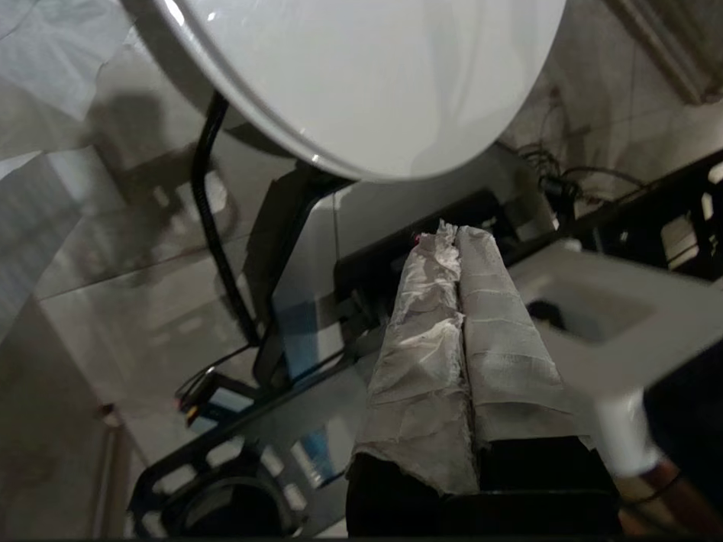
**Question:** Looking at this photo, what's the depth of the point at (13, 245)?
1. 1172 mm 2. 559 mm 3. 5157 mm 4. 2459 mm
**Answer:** 2

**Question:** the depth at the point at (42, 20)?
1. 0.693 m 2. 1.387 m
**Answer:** 1

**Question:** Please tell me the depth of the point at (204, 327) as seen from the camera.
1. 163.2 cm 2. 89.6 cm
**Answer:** 2

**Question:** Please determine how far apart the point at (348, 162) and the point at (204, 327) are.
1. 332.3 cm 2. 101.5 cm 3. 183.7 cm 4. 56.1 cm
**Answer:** 4

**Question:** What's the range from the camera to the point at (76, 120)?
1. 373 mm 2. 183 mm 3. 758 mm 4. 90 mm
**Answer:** 3

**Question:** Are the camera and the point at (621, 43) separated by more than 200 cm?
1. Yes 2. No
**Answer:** 2

